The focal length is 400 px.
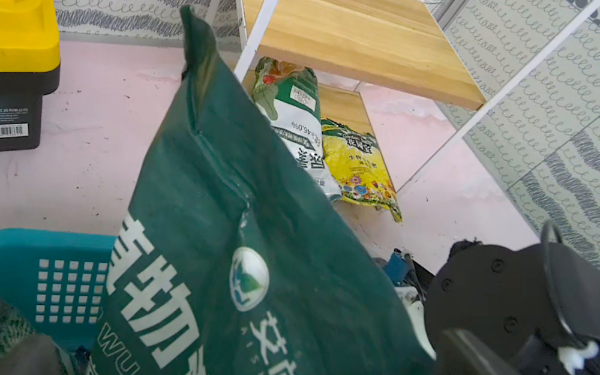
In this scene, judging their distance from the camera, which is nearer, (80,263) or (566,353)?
(566,353)

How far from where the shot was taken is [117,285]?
0.161m

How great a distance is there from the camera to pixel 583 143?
75.6 centimetres

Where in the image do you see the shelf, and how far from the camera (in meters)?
(350, 27), 0.447 meters

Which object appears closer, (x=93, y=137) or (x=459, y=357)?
(x=459, y=357)

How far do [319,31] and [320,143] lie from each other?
16.0 cm

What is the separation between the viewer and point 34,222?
384 mm

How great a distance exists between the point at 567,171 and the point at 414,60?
0.472m

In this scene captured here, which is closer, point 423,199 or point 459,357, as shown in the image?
point 459,357

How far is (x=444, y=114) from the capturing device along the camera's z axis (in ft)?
2.847

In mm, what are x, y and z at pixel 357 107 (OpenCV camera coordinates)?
(92, -128, 680)

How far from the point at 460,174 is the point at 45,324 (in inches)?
26.37

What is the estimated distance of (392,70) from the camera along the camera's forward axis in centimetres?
42.8

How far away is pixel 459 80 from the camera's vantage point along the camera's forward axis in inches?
19.01

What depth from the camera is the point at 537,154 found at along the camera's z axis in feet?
2.677

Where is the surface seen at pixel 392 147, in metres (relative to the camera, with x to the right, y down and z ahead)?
(0.155, -0.069, 0.724)

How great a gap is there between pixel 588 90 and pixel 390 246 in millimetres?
451

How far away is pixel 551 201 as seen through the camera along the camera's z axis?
31.93 inches

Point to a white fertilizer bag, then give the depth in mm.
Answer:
[290, 115], 508 mm

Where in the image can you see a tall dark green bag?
(239, 277)
